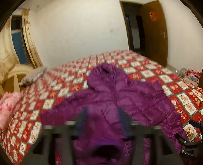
Of the purple sleeve cuff at (x=101, y=137) and the spot at (x=86, y=103), the one sitting further away is the spot at (x=86, y=103).
As far as I can tell, the jacket at (x=127, y=96) is 0.308 m from the camera.
The estimated depth of the spot at (x=69, y=91) from the camera is 0.473 m.
Measured from the camera, the spot at (x=128, y=150) is 0.147 m away.
Looking through the camera, the spot at (x=104, y=71) is about 0.526 m away.
The camera's distance to the spot at (x=45, y=70) comes out to 1.244 m.
Of the spot at (x=136, y=67) and the spot at (x=100, y=33), the one sitting further away is the spot at (x=100, y=33).
